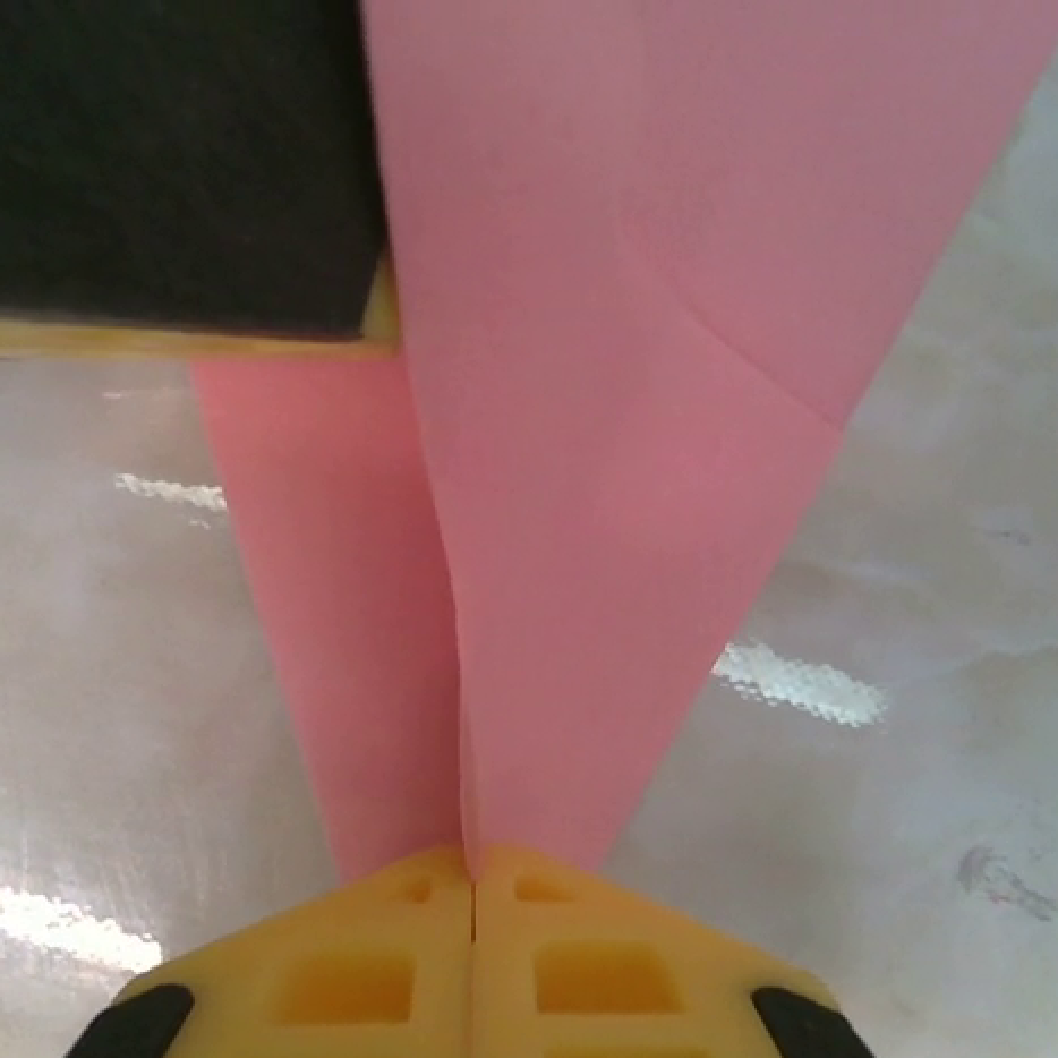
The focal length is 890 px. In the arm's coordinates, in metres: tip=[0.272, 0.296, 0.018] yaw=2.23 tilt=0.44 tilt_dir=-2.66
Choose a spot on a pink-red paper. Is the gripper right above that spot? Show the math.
Pink-red paper: pixel (676, 214)
Where the gripper would land: (470, 857)
Offset right in the picture: about 0.025 m
Offset up in the picture: about 0.076 m
Picture right, in the arm's axes = (cos(yaw), sin(yaw)) = (cos(2.23), sin(2.23)) = (-0.612, 0.790)
Picture up, in the arm's axes = (-sin(yaw), cos(yaw)) = (-0.790, -0.612)
Move = offset right * picture right + offset up * picture up = 0.025 * (-0.612, 0.790) + 0.076 * (-0.790, -0.612) = (-0.075, -0.027) m
New position = tip + move = (0.272, 0.296) + (-0.075, -0.027) = (0.197, 0.269) m
Length of the move = sqrt((-0.075)^2 + (-0.027)^2) = 0.080 m
Lined up (within 0.02 m)? 0.080 >= 0.02, so no
